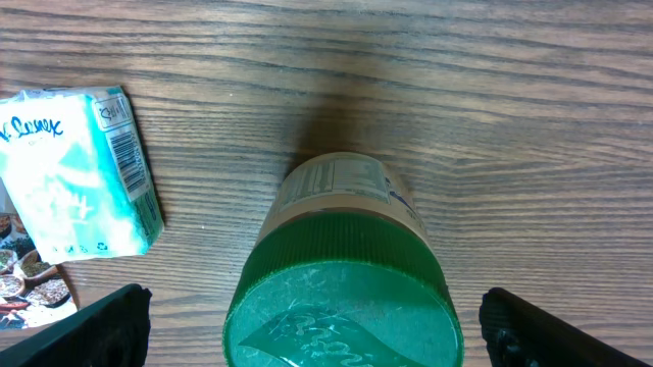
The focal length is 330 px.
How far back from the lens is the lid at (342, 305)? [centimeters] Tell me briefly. That's 7.9 centimetres.
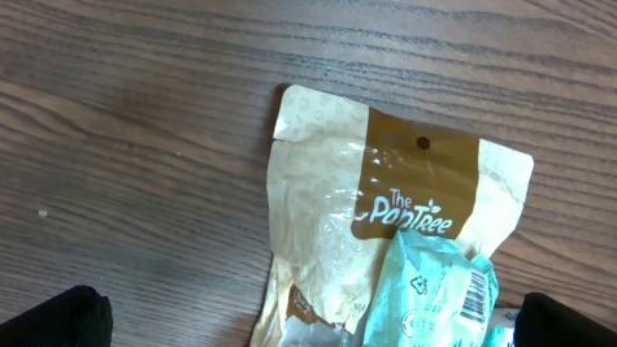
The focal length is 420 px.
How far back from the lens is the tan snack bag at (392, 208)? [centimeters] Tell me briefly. That's 20.3 centimetres.
